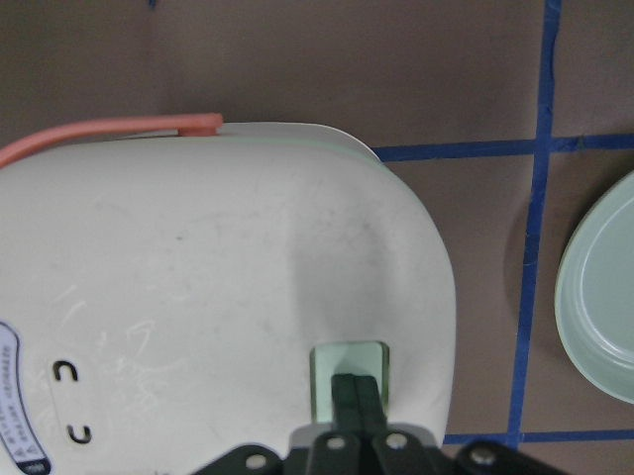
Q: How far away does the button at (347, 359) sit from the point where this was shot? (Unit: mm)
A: Approximately 147 millimetres.
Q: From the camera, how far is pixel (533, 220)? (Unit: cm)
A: About 32.1 centimetres from the camera.
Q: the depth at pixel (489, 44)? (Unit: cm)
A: That's 28.7 centimetres.
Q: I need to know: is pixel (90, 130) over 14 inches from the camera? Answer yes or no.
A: No.
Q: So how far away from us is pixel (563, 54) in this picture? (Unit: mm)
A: 288 millimetres from the camera.
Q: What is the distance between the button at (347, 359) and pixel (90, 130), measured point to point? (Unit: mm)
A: Straight line: 123 millimetres.
